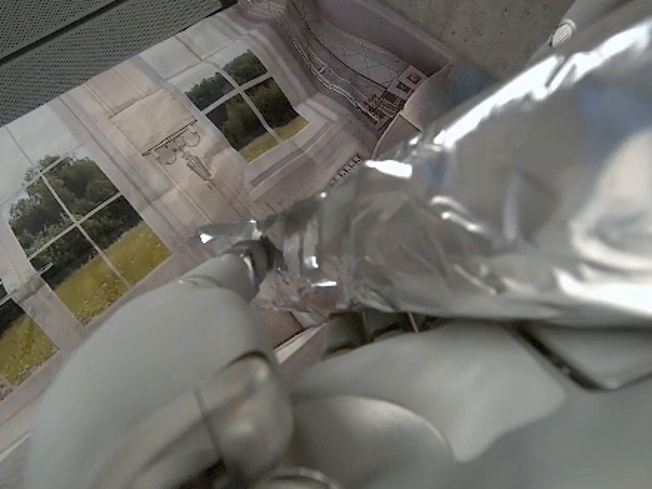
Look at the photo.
Checking the spot at pixel [37, 295] against the spot at pixel [67, 40], the one with less depth is the spot at pixel [37, 295].
Between the spot at pixel [3, 341] and the spot at pixel [68, 55], the lens is nearest to the spot at pixel [3, 341].
Of the spot at pixel [421, 43] and the spot at pixel [234, 138], the one farther from the camera is the spot at pixel [421, 43].
From the lens, the spot at pixel [61, 348] is about 48 centimeters away.
